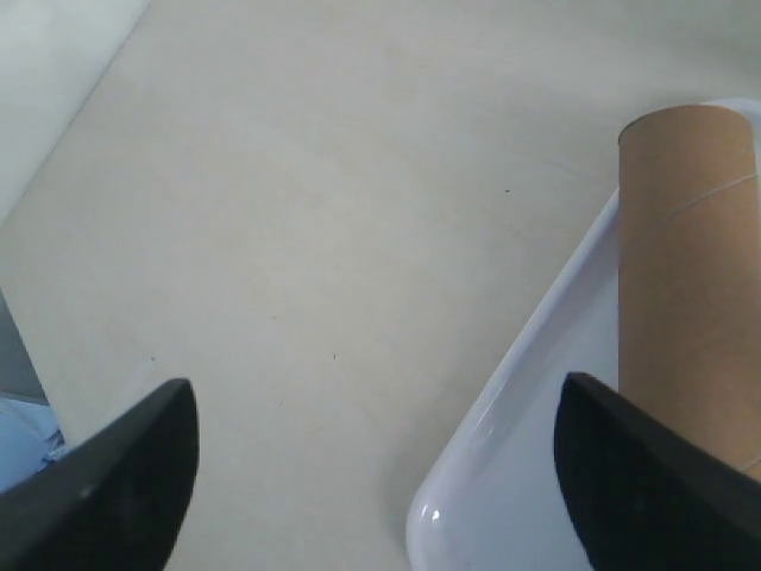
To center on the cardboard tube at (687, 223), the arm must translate right.
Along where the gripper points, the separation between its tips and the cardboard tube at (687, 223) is 0.113 m.
